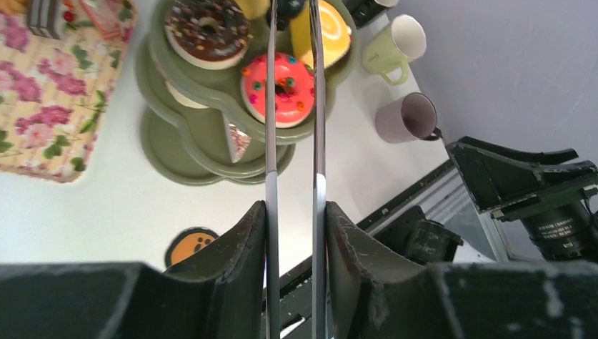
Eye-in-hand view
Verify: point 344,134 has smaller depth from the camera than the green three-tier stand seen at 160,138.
No
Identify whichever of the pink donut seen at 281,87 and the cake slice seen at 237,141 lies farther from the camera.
The cake slice
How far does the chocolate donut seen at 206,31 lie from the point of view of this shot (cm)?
25.4cm
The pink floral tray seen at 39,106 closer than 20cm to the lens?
No
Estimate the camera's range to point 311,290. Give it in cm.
54.9cm
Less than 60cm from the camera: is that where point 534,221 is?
Yes
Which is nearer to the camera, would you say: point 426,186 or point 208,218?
Point 208,218
